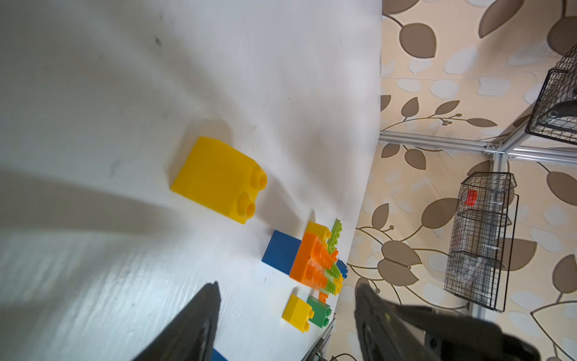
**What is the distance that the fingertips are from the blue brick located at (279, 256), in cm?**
9.9 cm

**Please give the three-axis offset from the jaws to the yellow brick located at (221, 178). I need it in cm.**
left: 3.4 cm, then up: 4.2 cm, then forward: 3.0 cm

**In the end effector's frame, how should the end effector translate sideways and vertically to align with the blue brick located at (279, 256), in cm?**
left: 0.8 cm, then down: 6.0 cm

